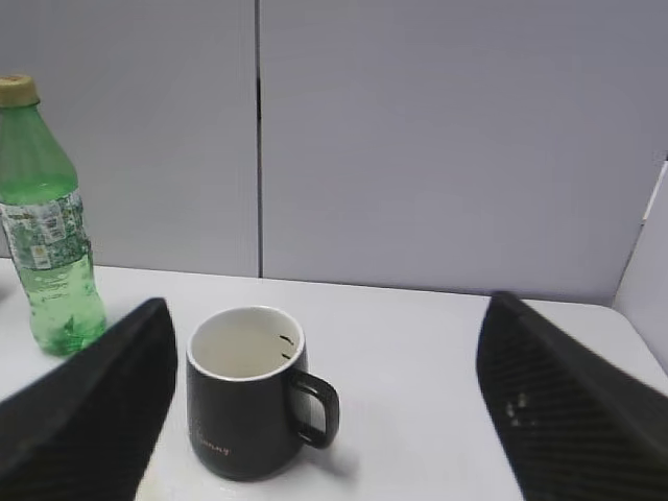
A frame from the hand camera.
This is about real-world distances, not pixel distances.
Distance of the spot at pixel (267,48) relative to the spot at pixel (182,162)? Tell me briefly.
They're about 14.2 cm apart.
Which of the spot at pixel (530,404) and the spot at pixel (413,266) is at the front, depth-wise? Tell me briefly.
The spot at pixel (530,404) is closer.
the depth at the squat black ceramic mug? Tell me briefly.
About 31.5 cm from the camera.
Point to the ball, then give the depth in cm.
I don't see a ball.
